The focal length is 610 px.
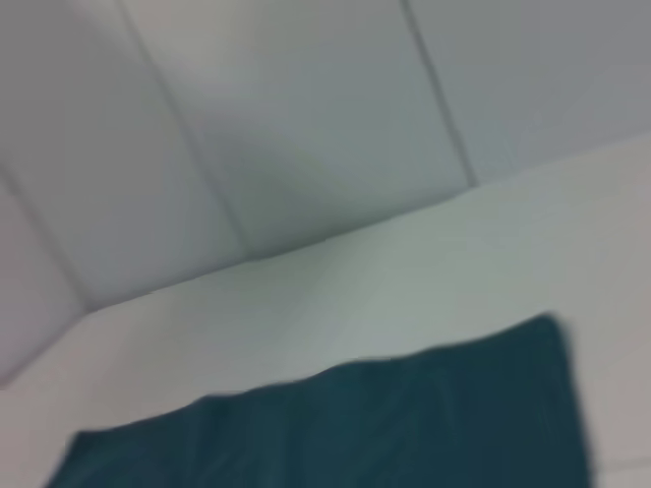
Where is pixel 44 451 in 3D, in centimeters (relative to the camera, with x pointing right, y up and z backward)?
(-33.0, -23.7, -71.6)

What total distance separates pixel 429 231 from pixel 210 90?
39.7 centimetres

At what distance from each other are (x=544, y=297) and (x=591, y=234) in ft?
0.38

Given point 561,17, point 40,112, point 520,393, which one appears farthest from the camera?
point 40,112

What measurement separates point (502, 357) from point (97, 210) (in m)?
0.84

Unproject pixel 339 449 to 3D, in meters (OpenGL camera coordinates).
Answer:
(0.006, -0.156, -0.474)

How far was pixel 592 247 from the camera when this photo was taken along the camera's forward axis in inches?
23.58

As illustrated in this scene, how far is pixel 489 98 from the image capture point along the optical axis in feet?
2.74

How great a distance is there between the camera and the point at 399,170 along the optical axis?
0.91m

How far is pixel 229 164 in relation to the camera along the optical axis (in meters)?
0.98

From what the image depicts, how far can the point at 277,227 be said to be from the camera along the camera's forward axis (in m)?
1.01

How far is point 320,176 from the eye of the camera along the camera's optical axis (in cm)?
94.6

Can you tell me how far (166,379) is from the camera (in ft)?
2.45

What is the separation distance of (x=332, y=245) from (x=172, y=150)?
30.4cm

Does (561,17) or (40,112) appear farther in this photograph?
(40,112)

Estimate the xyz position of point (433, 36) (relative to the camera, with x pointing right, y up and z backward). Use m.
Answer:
(0.135, 0.277, -0.819)

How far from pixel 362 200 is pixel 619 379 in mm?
571

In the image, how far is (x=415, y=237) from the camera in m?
0.83

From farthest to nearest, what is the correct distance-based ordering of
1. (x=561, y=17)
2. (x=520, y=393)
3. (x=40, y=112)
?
(x=40, y=112) → (x=561, y=17) → (x=520, y=393)

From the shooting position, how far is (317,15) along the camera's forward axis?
845mm

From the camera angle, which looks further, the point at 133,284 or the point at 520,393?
the point at 133,284

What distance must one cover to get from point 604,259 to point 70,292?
0.98m

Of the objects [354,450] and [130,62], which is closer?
[354,450]
